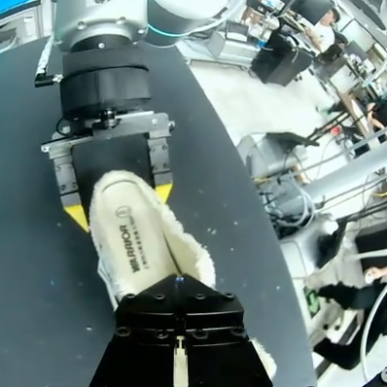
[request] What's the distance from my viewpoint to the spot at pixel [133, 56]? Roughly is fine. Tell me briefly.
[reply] 13 cm or so.
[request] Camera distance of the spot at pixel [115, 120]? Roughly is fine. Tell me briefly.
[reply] 15 cm or so.
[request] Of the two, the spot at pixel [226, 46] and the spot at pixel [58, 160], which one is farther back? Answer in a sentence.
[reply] I think the spot at pixel [226, 46].
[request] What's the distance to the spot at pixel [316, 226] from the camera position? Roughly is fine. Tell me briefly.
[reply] Approximately 98 cm.
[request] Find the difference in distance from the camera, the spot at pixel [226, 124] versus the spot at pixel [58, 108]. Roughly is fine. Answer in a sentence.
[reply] Depth difference is 115 cm.
